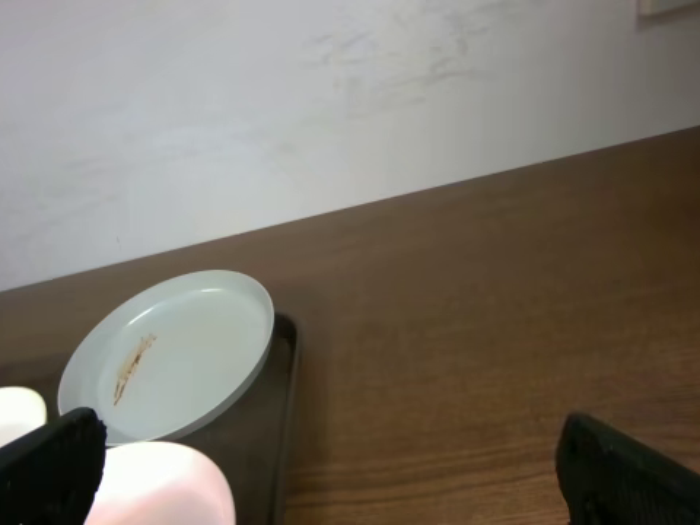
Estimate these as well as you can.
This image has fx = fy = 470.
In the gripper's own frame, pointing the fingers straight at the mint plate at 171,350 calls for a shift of 14.0 cm left and 17.4 cm down.
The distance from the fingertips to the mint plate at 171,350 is 35.2 cm.
